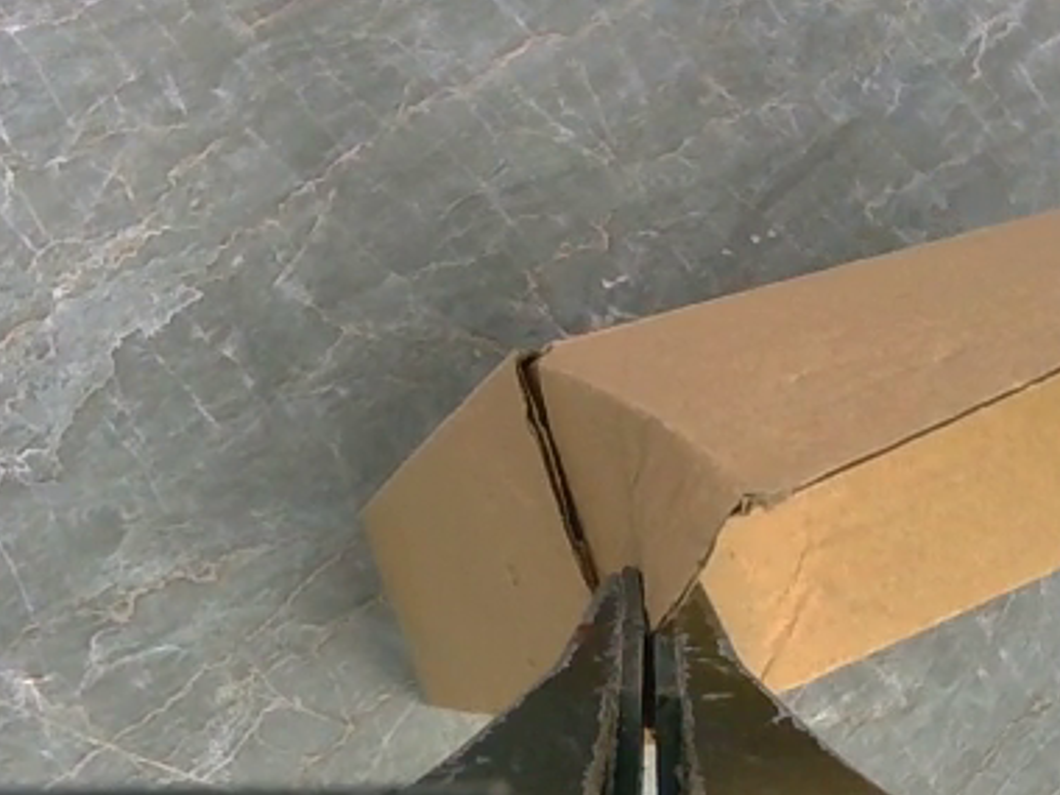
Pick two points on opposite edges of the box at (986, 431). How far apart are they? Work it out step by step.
True size ≈ 6.5 cm
Endpoints: (936, 243), (1026, 580)
Apparent size = sqrt((1026 - 936)^2 + (580 - 243)^2) = 349 px
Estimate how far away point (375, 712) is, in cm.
31.5
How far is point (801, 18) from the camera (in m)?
0.416
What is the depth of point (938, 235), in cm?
42.4
